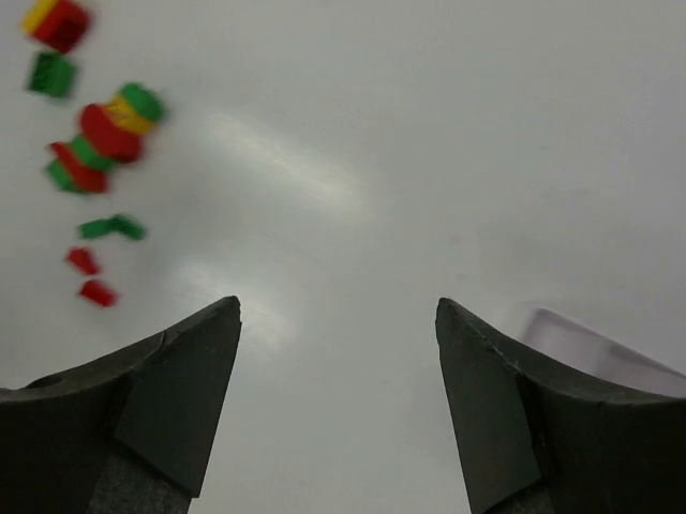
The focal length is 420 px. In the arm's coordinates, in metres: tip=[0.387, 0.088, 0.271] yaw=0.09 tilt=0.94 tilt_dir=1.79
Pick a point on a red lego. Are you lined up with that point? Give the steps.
Red lego: at (93, 289)
Going straight down, the gripper lands at: (397, 288)
Error right in the picture ≈ -0.321 m
Error up in the picture ≈ -0.003 m
Picture right, in the arm's axes = (cos(yaw), sin(yaw)) = (cos(0.09), sin(0.09)) = (0.996, 0.090)
Picture up, in the arm's axes = (-sin(yaw), cos(yaw)) = (-0.090, 0.996)
Move = error right · picture right + error up · picture up = -0.321 · (0.996, 0.090) + (-0.003) · (-0.090, 0.996) = (-0.319, -0.032) m
Target = tip + move = (0.387, 0.088) + (-0.319, -0.032) = (0.068, 0.056) m
Length of the move = √((-0.319)² + (-0.032)²) = 0.321 m
Lined up (within 0.02 m)? 0.321 ≥ 0.02, so no
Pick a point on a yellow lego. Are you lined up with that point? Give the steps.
Yellow lego: at (120, 111)
Going straight down, the gripper lands at: (397, 288)
Error right in the picture ≈ -0.278 m
Error up in the picture ≈ 0.179 m
Picture right, in the arm's axes = (cos(yaw), sin(yaw)) = (cos(0.09), sin(0.09)) = (0.996, 0.090)
Picture up, in the arm's axes = (-sin(yaw), cos(yaw)) = (-0.090, 0.996)
Move = error right · picture right + error up · picture up = -0.278 · (0.996, 0.090) + 0.179 · (-0.090, 0.996) = (-0.293, 0.153) m
Target = tip + move = (0.387, 0.088) + (-0.293, 0.153) = (0.094, 0.241) m
Length of the move = √((-0.293)² + 0.153²) = 0.331 m
Lined up (within 0.02 m)? 0.331 ≥ 0.02, so no
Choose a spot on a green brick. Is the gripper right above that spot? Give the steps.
Green brick: at (89, 157)
Going straight down, the gripper lands at: (397, 288)
Error right in the picture ≈ -0.313 m
Error up in the picture ≈ 0.133 m
Picture right, in the arm's axes = (cos(yaw), sin(yaw)) = (cos(0.09), sin(0.09)) = (0.996, 0.090)
Picture up, in the arm's axes = (-sin(yaw), cos(yaw)) = (-0.090, 0.996)
Move = error right · picture right + error up · picture up = -0.313 · (0.996, 0.090) + 0.133 · (-0.090, 0.996) = (-0.324, 0.104) m
Target = tip + move = (0.387, 0.088) + (-0.324, 0.104) = (0.063, 0.192) m
Length of the move = √((-0.324)² + 0.104²) = 0.340 m
Lined up (within 0.02 m)? 0.340 ≥ 0.02, so no
